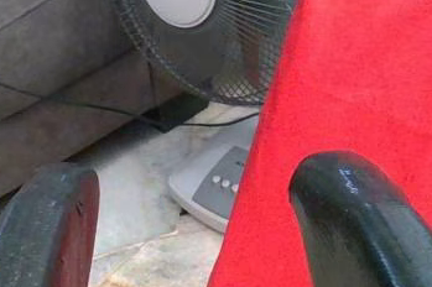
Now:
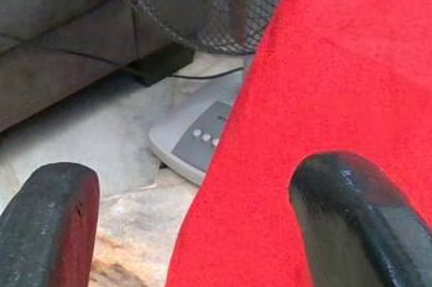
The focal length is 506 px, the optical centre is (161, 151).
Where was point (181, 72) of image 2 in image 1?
[197, 118]
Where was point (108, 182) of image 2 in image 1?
[130, 230]
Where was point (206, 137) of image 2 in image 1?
[225, 184]
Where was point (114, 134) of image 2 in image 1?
[134, 181]
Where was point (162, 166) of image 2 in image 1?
[183, 212]
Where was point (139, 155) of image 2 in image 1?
[159, 202]
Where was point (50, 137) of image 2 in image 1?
hidden
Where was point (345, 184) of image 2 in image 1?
on the gripper
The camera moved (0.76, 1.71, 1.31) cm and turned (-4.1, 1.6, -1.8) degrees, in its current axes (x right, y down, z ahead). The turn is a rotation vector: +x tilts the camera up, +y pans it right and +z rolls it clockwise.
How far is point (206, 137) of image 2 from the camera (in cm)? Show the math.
Match in image 1: (225, 184)
Lens distortion: small
With the camera's turn undone = (225, 184) rotated by (4.1, -1.6, 1.8) degrees = (210, 149)
Shift in y = 149 - 137 = 12 px
Pixels from centre = 149 - 151 = -2 px
Depth = (focal length × move down - pixels from centre × move ahead) / shift = (506 × 1.71 - (-2) × 1.31) / 12 = (865.26 - (-2.62)) / 12 = 867.88 / 12 = 72.3 cm
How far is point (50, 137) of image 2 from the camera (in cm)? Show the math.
Match in image 1: hidden, so can't triangulate
Depth ≈ 84.0 cm
